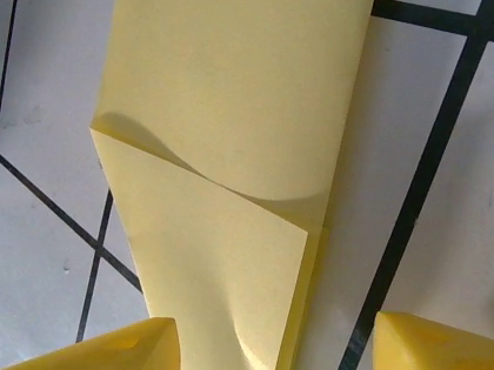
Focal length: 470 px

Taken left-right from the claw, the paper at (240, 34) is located 8 millimetres to the left.
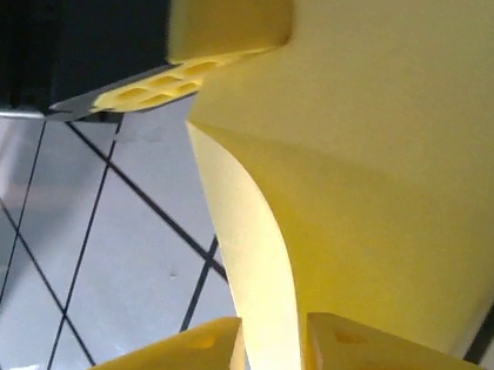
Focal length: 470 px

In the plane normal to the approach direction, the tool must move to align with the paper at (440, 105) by 46 millimetres to the right and 31 millimetres up.
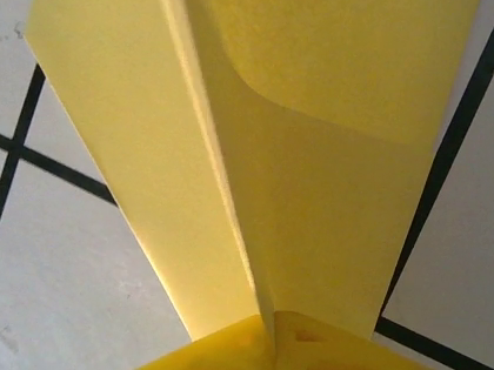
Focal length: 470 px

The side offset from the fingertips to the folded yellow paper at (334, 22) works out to 13 millimetres to the right.
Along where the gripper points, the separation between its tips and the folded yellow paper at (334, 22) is 36 millimetres.
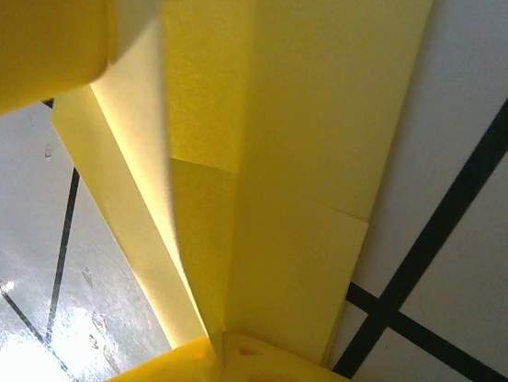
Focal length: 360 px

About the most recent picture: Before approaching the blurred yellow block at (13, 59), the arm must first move 26 millimetres to the left and 70 millimetres up.
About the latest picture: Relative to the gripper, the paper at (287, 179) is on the right.
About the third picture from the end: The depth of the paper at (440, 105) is 126 millimetres.
